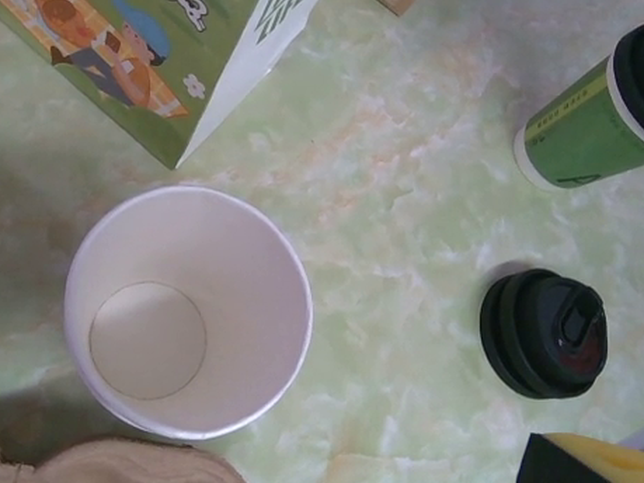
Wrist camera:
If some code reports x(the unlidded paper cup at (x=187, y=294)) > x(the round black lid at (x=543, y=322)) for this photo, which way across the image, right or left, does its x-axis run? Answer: left
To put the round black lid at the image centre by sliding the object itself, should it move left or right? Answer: left
